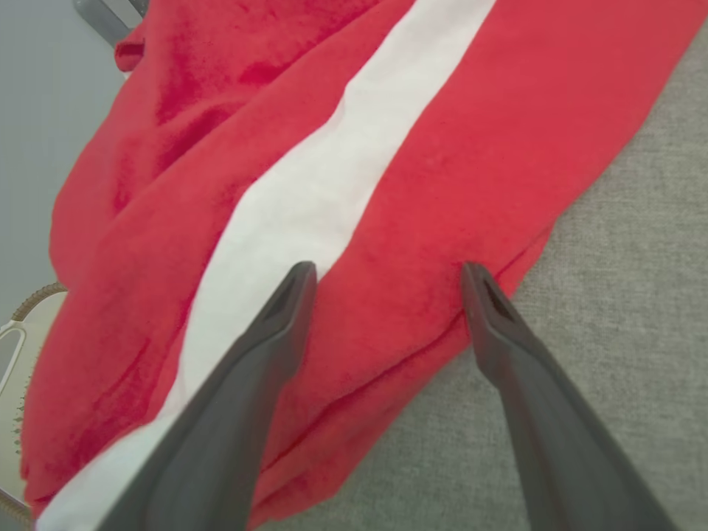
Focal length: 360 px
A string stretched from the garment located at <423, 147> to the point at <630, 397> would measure 0.091 metres.
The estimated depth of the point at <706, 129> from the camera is 0.104 metres.
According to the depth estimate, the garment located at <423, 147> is 0.107 metres from the camera.
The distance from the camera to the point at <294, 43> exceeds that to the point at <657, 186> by 0.030 metres.
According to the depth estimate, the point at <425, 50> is 0.114 metres from the camera.
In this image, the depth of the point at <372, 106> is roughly 0.115 metres.
